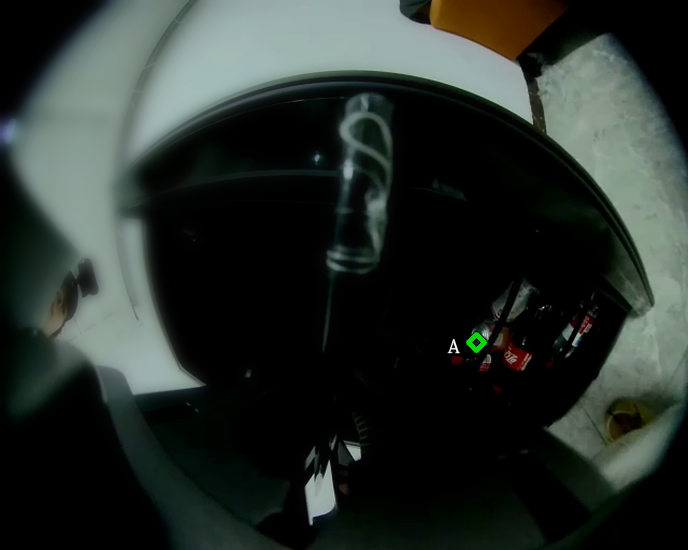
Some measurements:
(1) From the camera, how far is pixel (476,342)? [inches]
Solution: 11.9 inches.
